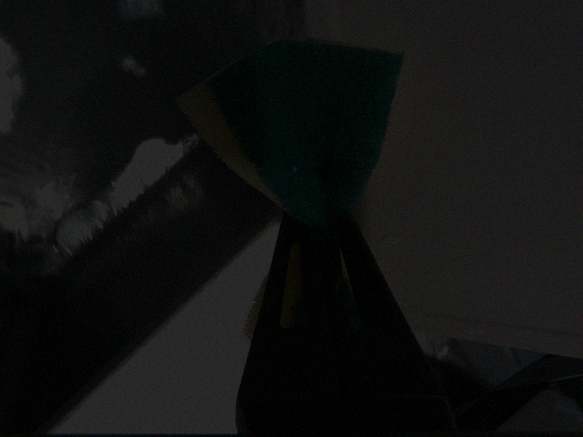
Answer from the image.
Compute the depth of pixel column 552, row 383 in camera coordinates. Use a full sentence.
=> From where the picture was taken, pixel column 552, row 383 is about 359 mm away.
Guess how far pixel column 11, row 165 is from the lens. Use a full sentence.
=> The camera sees pixel column 11, row 165 at a depth of 281 mm.
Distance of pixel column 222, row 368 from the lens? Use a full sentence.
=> Measured from the camera, pixel column 222, row 368 is 240 mm away.
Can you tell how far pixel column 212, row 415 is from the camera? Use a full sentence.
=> The z-distance from the camera to pixel column 212, row 415 is 248 mm.
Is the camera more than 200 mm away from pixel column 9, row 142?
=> Yep.
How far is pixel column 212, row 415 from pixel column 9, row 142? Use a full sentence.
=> The 3D distance between pixel column 212, row 415 and pixel column 9, row 142 comes to 237 mm.
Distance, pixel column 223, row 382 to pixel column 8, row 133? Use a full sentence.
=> The actual distance between pixel column 223, row 382 and pixel column 8, row 133 is close to 229 mm.
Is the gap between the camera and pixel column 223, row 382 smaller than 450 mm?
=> Yep.
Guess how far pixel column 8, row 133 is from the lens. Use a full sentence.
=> The camera sees pixel column 8, row 133 at a depth of 275 mm.
